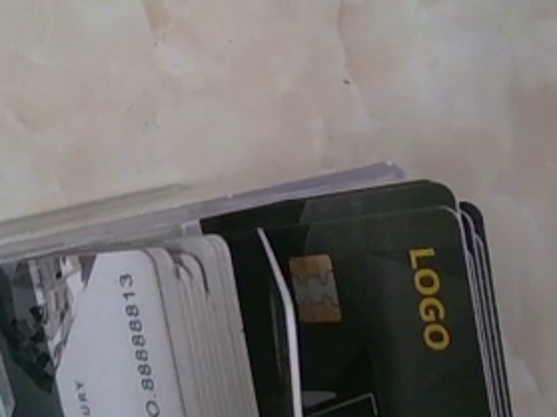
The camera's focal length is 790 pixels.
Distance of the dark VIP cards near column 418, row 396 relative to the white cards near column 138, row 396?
I get 4.2 centimeters.
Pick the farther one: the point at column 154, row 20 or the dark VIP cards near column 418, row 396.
The point at column 154, row 20 is the farther one.
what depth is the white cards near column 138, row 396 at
Looks like 11.7 centimeters.
